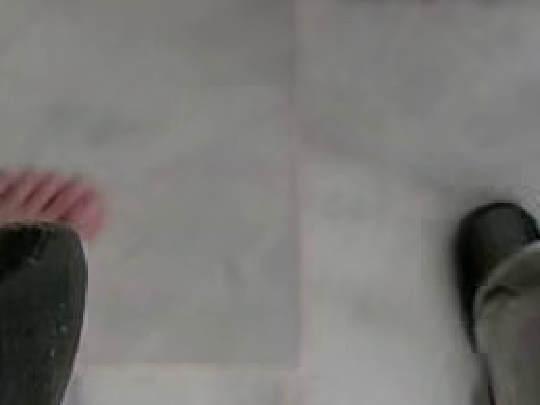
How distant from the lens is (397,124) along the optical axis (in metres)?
0.630

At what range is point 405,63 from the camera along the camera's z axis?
0.625 m

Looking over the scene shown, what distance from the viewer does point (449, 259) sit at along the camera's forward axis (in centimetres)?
63.3

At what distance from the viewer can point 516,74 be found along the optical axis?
2.011 ft

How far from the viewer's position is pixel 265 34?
0.641 m

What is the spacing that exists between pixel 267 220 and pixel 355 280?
0.268ft

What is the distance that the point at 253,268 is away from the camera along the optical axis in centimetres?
66.0

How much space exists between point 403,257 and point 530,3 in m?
0.210

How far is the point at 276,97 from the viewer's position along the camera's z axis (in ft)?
2.112

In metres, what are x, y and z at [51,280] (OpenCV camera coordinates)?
(-0.023, 0.008, 0.091)

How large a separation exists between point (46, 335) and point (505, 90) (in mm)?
570

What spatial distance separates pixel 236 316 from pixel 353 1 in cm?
25.9

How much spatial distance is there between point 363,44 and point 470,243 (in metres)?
0.168

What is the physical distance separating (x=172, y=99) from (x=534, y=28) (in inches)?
10.96

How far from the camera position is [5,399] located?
7.5 cm

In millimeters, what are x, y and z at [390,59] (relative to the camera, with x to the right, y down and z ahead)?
(91, -106, 627)

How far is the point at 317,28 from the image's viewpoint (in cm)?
63.4

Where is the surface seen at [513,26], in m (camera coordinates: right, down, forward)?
(0.179, -0.129, 0.610)
